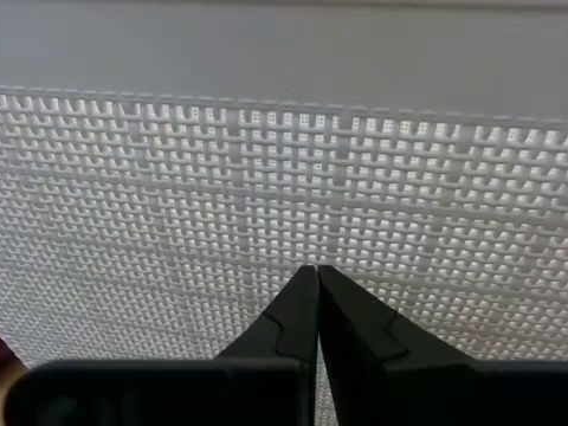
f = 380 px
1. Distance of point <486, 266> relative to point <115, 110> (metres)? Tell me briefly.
Point <486, 266> lies at a distance from point <115, 110> of about 0.115 m.
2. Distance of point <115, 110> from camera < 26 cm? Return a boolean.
true
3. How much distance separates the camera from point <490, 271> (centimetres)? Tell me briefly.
The distance from the camera to point <490, 271> is 11.3 cm.
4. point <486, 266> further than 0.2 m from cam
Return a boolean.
false
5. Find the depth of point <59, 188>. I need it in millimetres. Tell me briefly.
The depth of point <59, 188> is 123 mm.
